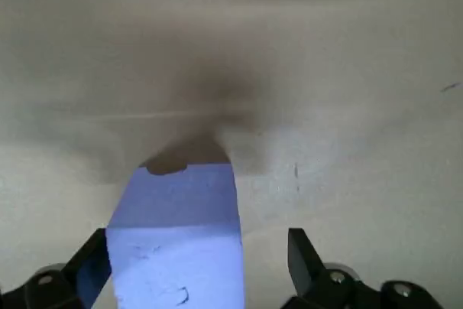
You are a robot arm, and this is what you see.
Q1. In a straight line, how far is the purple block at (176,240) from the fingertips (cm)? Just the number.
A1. 3.7

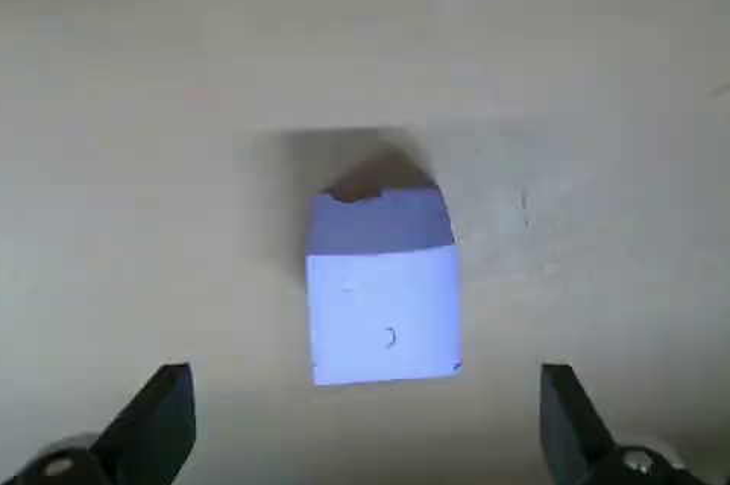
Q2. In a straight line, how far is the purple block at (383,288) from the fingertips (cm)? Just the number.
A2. 6.3

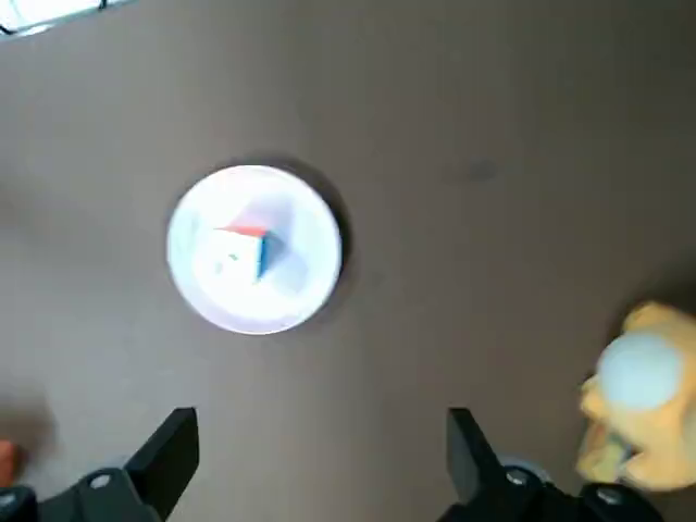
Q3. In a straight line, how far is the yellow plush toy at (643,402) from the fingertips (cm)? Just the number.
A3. 37.2

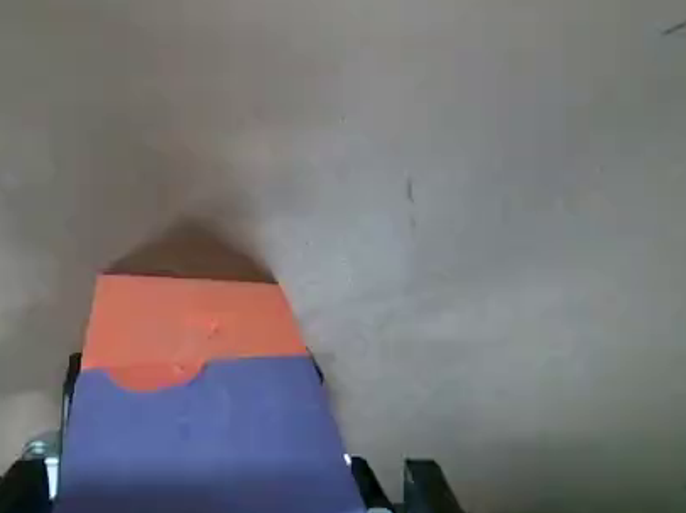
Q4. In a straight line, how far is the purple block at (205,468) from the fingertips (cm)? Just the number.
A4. 2.3

